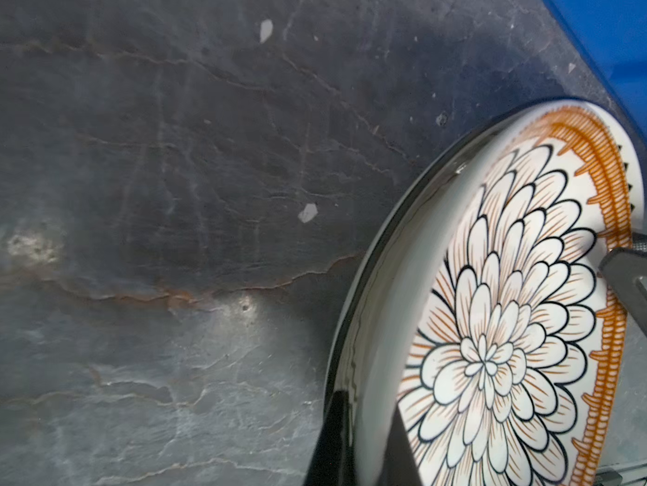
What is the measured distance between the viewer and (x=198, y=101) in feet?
0.338

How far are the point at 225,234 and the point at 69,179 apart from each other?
45 millimetres

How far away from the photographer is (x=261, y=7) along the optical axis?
0.100 meters

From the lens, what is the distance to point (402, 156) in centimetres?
13.4

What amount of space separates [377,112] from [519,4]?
0.288 feet

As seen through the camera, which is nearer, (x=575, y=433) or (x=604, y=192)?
(x=604, y=192)

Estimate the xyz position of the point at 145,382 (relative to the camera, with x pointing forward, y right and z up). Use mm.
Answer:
(125, -64, -47)

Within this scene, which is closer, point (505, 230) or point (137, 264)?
point (137, 264)

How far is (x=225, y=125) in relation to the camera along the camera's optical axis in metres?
0.108

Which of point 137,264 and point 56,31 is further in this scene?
point 137,264

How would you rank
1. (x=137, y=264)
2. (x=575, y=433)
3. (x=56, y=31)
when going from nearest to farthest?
(x=56, y=31)
(x=137, y=264)
(x=575, y=433)

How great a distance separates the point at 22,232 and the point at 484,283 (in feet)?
0.552

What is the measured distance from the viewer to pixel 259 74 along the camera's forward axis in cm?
10.6

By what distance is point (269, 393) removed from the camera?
14.6 cm

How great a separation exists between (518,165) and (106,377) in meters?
0.176

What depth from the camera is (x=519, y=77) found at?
0.472ft

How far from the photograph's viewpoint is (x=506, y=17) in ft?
0.430

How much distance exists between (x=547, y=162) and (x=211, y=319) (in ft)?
0.518

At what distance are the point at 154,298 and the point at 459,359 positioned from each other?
0.127 metres

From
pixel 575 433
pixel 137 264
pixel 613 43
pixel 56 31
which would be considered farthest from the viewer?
pixel 575 433

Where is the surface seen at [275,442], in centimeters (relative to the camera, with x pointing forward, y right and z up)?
(15.6, -2.2, -8.9)

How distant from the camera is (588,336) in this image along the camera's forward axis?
17.5 cm

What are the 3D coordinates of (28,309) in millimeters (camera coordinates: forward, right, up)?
(106, -87, -18)
